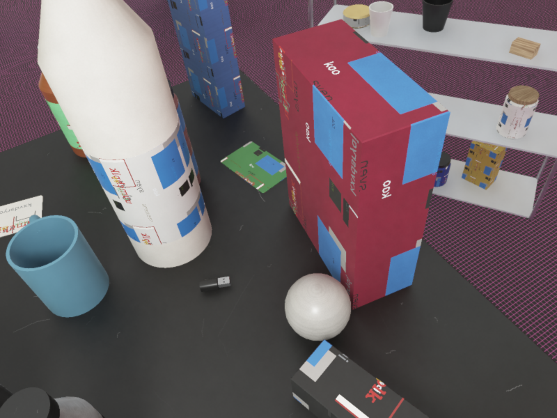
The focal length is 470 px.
Input: Estimate the camera's range to the box located at (357,155).
A: 30.6 cm
B: 16.6 cm
Output: A
Input: dist the ball located at (317,306) to the box located at (357,155)?
A: 6.7 cm
B: 14.4 cm
Output: B
Input: which is nearer, the ball located at (317,306) or the plug located at (214,283)
A: the plug
B: the ball
Output: B
Input: is the spot at pixel (399,63) nearer to camera compared to the mug located at (63,276)
A: Yes
B: No
Output: B
Input: From this vantage point, how far off is the spot at pixel (68,228)?
A: 86.0 cm
B: 45.9 cm
C: 161.2 cm
Output: B
